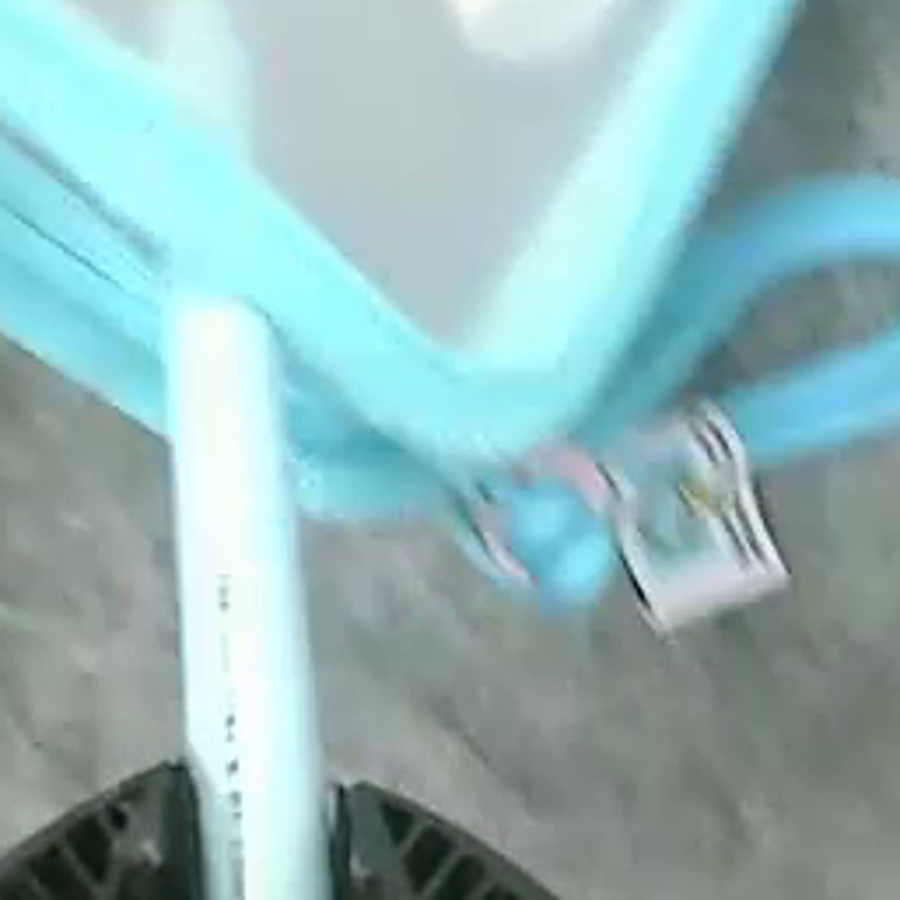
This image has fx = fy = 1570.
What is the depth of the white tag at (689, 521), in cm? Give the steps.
Real span ~ 3.1 cm
Endpoints: (657, 430), (721, 611)
Apparent span = sqrt((721 - 657)**2 + (611 - 430)**2) = 192 px
Depth = focal length * real span / apparent span = 1570 * 3.1 / 192 = 25.3 cm
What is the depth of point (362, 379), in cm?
17.2
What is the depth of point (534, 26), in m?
0.202
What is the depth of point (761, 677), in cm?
25.3
